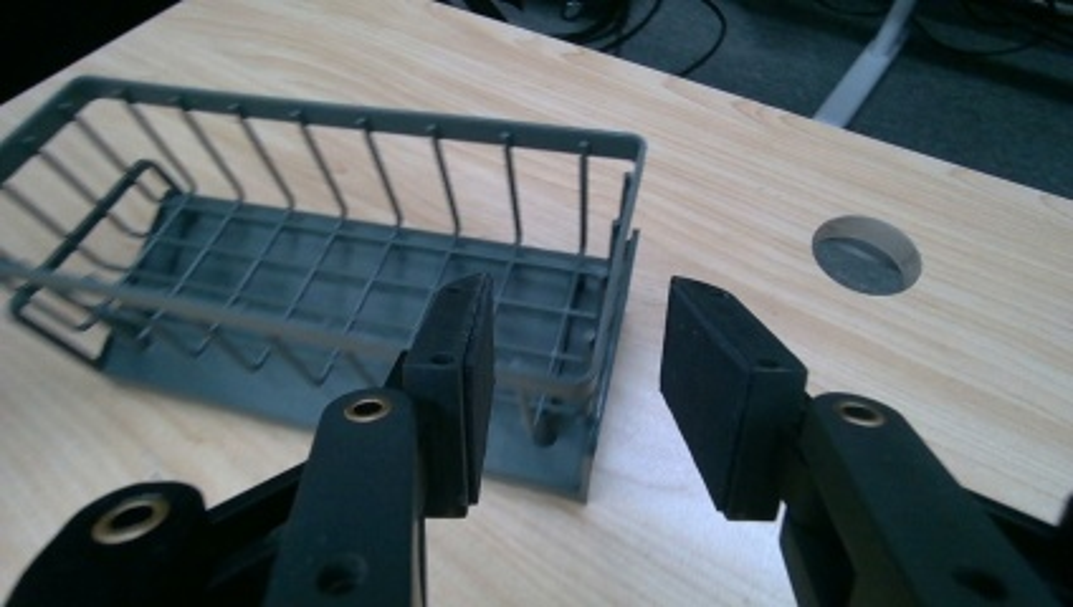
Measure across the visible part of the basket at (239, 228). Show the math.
True size: about 12.9 cm
Opposite edges: (274, 418), (337, 105)
Size in the image = sqrt((337 - 274)^2 + (418 - 105)^2) = 319 px
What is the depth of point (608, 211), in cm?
29.4
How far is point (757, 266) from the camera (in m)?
0.269
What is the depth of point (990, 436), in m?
0.218
